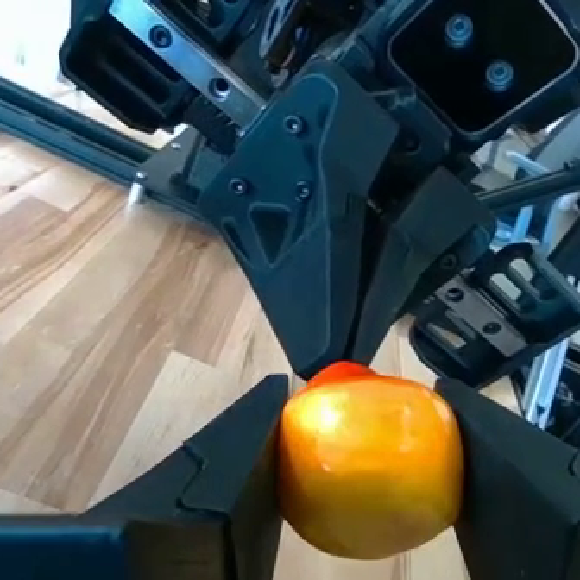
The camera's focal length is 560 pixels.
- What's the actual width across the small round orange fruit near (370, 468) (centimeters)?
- I'd estimate 3 centimeters.
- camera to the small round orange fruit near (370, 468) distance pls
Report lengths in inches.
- Somewhere near 3 inches.
